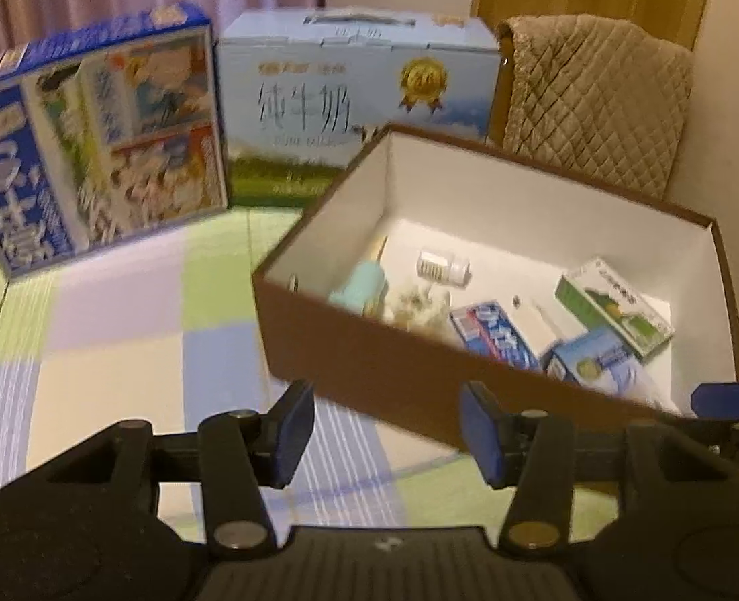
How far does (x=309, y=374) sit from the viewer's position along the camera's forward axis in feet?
1.213

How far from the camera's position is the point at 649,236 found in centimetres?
42.9

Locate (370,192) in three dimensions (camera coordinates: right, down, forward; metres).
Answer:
(0.001, -0.106, 0.483)

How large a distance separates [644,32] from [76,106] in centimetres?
77.4

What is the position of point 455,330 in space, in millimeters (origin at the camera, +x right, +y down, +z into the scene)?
(71, 25, 412)

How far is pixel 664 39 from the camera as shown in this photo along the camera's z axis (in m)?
0.678

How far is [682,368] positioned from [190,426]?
421 mm

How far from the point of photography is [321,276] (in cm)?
43.1

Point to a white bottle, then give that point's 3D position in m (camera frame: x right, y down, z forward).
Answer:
[443, 266], at (0.070, -0.033, 0.474)

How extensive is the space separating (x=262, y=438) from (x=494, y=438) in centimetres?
5.0

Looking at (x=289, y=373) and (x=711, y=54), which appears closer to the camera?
(x=289, y=373)

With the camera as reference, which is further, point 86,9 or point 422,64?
point 86,9

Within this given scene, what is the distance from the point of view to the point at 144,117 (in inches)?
16.58

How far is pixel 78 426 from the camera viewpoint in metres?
0.353

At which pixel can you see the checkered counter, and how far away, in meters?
(86,328), 0.422 meters

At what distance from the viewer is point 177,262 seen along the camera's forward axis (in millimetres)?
490

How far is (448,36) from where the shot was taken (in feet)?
1.412

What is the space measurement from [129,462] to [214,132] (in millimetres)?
455

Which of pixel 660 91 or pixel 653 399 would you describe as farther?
pixel 660 91
